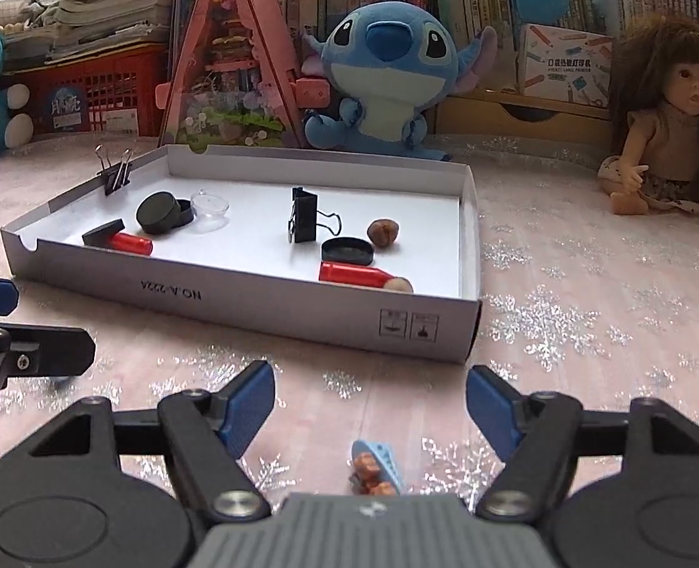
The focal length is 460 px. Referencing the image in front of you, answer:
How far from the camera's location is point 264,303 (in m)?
0.220

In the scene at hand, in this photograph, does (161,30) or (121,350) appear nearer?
(121,350)

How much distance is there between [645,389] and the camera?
0.192 metres

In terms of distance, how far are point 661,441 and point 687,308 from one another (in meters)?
0.244

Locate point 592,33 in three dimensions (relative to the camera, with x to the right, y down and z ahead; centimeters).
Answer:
(30.6, -31.6, 46.9)

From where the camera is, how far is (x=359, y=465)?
151 mm

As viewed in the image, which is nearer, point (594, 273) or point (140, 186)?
point (594, 273)

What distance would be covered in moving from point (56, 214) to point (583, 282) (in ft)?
1.260

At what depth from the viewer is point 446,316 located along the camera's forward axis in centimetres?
20.3

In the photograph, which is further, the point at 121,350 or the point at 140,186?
the point at 140,186

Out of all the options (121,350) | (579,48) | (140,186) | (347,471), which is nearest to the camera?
(347,471)

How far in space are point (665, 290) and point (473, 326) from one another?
0.588ft

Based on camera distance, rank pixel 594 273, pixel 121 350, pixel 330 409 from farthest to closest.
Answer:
pixel 594 273 → pixel 121 350 → pixel 330 409

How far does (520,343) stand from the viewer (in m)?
0.228

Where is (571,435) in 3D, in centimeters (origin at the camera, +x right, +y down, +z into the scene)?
(4.0, 2.8, 7.5)

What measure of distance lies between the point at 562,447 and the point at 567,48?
0.578 meters

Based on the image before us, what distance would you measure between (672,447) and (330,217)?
309 millimetres

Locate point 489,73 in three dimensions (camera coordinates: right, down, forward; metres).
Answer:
(0.181, -0.272, 0.540)

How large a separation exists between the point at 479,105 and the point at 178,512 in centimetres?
57.3

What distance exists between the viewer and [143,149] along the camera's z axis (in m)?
0.541

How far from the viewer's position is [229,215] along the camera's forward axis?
358 mm

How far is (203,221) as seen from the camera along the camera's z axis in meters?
0.345

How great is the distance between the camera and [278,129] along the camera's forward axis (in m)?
0.498
